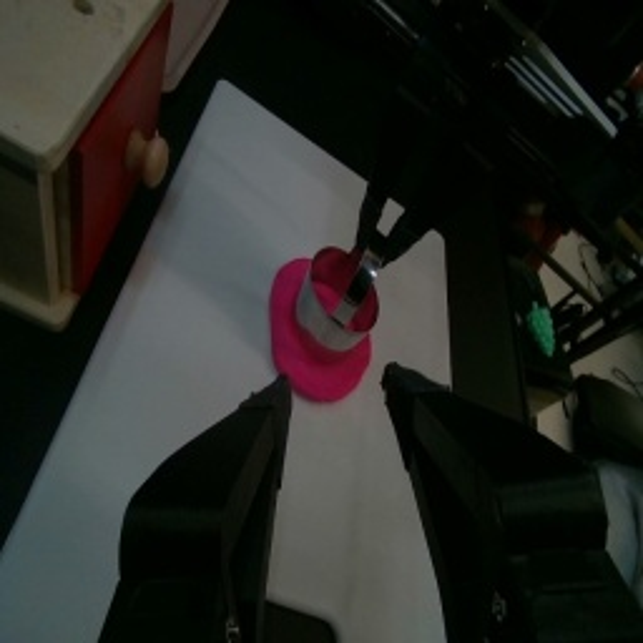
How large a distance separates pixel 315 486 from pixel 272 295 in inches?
4.27

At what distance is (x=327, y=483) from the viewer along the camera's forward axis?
271 millimetres

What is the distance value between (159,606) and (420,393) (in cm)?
7.8

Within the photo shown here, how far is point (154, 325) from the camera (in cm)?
25.1

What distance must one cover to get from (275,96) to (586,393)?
2.294 feet

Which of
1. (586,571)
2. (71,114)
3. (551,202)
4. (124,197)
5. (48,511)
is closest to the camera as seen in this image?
(586,571)

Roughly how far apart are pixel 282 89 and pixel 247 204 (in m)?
0.149

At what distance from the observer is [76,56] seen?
17.1 centimetres

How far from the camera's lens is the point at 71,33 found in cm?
17.4

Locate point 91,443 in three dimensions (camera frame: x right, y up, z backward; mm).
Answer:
(-126, -47, -210)

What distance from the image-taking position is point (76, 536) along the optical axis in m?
0.192

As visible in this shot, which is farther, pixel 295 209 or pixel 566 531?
pixel 295 209

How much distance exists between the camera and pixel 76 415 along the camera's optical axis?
21.1cm

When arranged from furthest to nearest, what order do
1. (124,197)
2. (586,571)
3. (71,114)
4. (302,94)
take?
(302,94) → (124,197) → (71,114) → (586,571)

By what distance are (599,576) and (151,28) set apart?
25.6 centimetres

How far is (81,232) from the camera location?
7.76 inches

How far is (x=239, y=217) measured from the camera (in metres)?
0.321

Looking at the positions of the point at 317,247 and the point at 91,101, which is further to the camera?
the point at 317,247

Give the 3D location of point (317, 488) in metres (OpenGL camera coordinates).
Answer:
(-0.005, -0.081, -0.265)

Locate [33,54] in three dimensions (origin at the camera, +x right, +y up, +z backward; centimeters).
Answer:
(-12.1, 8.5, -16.1)

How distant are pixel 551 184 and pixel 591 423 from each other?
0.333 m

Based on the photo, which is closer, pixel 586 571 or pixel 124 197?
pixel 586 571

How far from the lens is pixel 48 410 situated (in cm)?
20.8
